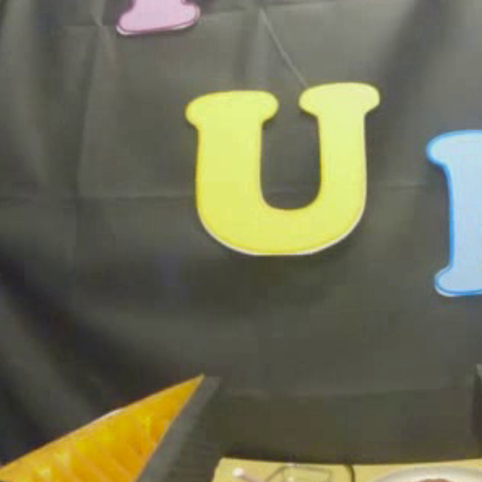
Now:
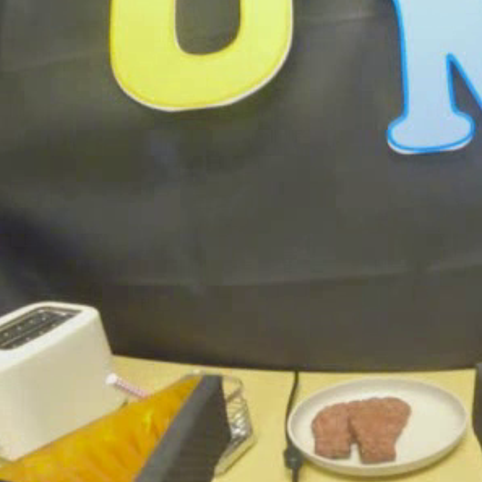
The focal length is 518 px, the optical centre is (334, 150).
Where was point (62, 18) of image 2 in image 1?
[144, 154]
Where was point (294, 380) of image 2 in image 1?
[353, 469]
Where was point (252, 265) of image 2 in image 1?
[316, 382]
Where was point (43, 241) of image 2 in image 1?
[113, 351]
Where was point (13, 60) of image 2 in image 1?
[91, 184]
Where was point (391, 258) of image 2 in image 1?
[434, 376]
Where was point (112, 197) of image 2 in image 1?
[189, 319]
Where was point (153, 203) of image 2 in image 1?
[229, 327]
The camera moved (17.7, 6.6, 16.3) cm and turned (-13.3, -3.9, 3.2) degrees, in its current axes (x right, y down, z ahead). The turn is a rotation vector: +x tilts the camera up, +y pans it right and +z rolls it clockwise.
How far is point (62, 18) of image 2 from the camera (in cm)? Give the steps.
Match in image 1: (144, 154)
Lens distortion: too large to triangulate
Depth by eye: about 82.5 cm
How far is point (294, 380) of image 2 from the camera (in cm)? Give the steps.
Match in image 1: (353, 469)
Lens distortion: too large to triangulate
Depth by eye: about 71.7 cm
